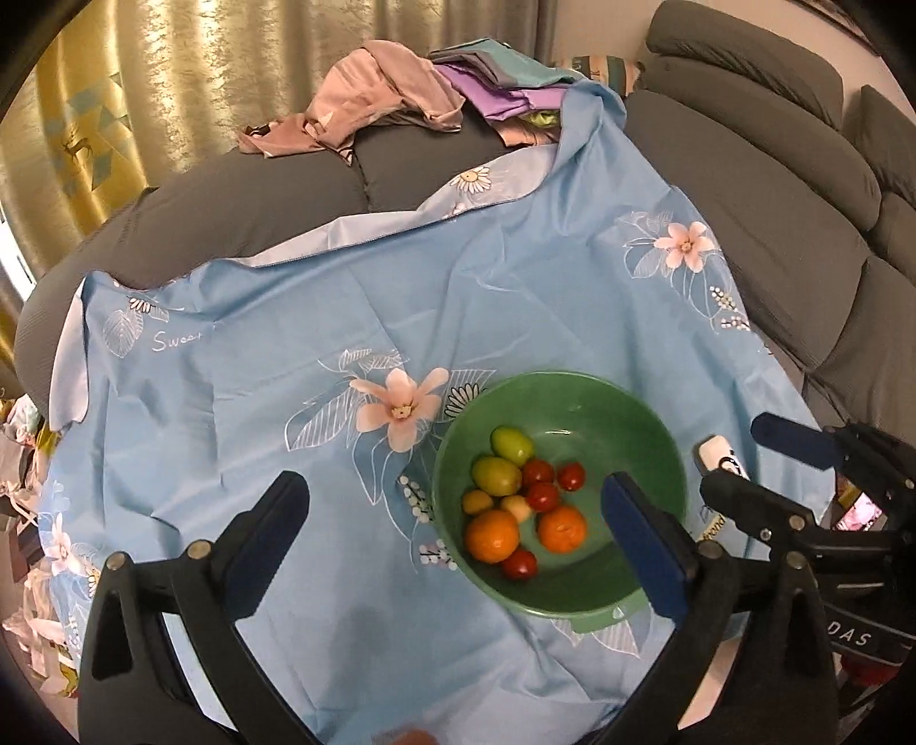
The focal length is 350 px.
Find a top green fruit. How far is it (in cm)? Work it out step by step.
Position in the image: (511, 446)
Edge pixels: (491, 433), (533, 456)
Size in pixels = √((533 - 491)² + (456 - 433)²) = 48 px
Physical size ≈ 4.4 cm
Depth = focal length × physical size / size in pixels = 350 × 4.4 / 48 = 32.1 cm
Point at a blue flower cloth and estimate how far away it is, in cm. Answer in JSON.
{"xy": [321, 321], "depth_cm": 43.3}
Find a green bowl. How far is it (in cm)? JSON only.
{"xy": [579, 402], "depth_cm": 31.1}
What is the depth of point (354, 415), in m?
0.326
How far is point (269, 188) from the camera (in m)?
0.417
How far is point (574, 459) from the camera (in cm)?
31.7
